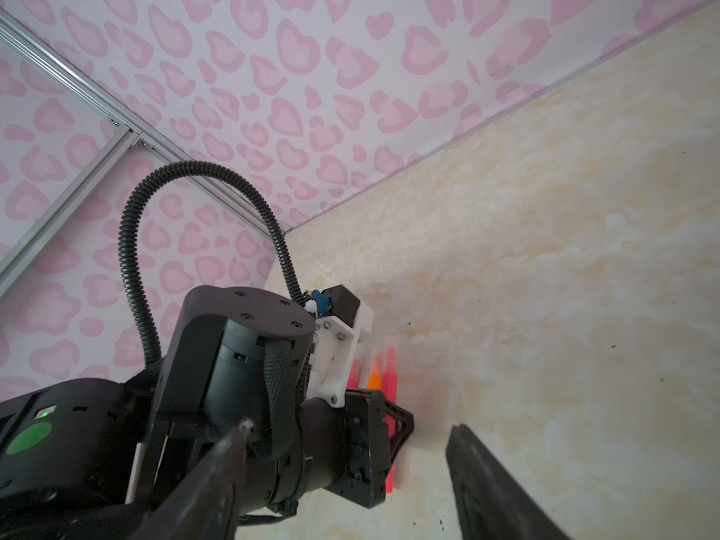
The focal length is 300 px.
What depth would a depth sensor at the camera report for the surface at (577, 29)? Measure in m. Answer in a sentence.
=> The distance between the lens and the surface at (577, 29) is 0.378 metres.
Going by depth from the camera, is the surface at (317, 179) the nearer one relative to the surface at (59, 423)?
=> no
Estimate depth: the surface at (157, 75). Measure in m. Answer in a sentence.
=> The scene depth at the surface at (157, 75) is 0.551 metres.
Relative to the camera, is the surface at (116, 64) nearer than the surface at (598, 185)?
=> no
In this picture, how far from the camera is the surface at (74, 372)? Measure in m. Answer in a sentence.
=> From the viewpoint of this photo, the surface at (74, 372) is 0.516 metres away.
